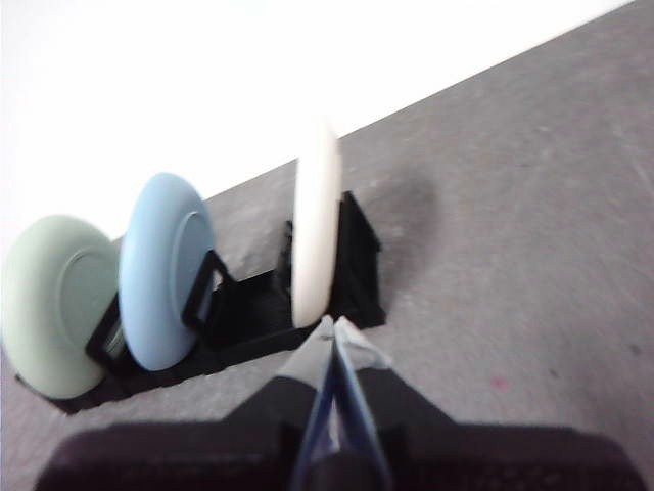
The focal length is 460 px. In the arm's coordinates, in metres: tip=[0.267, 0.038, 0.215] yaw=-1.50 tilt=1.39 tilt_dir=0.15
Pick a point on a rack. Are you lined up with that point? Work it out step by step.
Rack: at (245, 306)
Where the gripper would land if it went straight down: below the picture
Error right in the picture ≈ -0.196 m
Error up in the picture ≈ 0.310 m
Picture right, in the arm's axes = (cos(yaw), sin(yaw)) = (cos(-1.50), sin(-1.50)) = (0.071, -0.997)
Picture up, in the arm's axes = (-sin(yaw), cos(yaw)) = (0.997, 0.071)
Move = error right · picture right + error up · picture up = -0.196 · (0.071, -0.997) + 0.310 · (0.997, 0.071) = (0.295, 0.217) m
New position = tip + move = (0.267, 0.038) + (0.295, 0.217) = (0.562, 0.255) m
Length of the move = √(0.295² + 0.217²) = 0.366 m
Lined up (within 0.02 m)? 0.366 ≥ 0.02, so no
